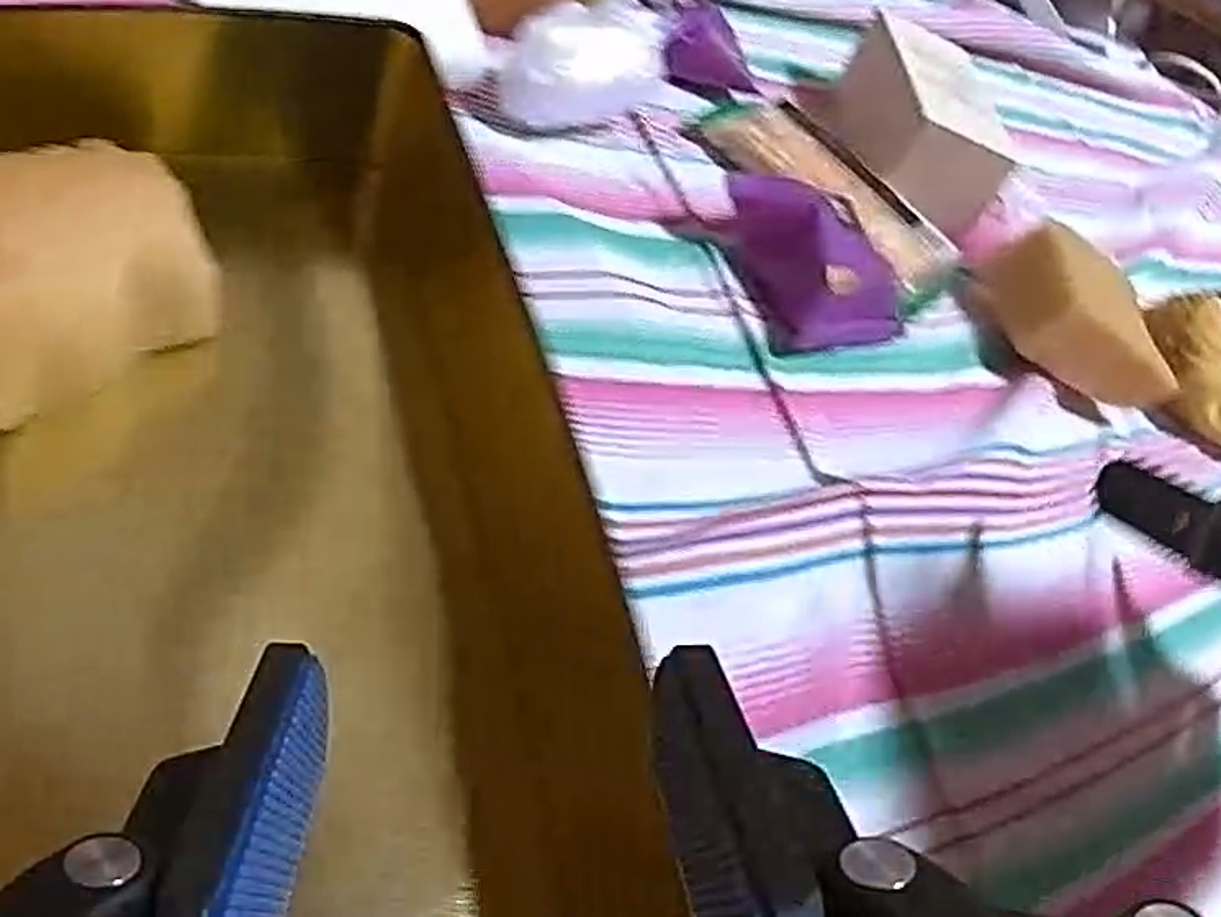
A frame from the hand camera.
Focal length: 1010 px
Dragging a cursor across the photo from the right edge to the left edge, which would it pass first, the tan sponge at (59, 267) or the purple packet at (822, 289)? the purple packet
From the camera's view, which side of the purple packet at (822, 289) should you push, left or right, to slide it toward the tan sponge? right
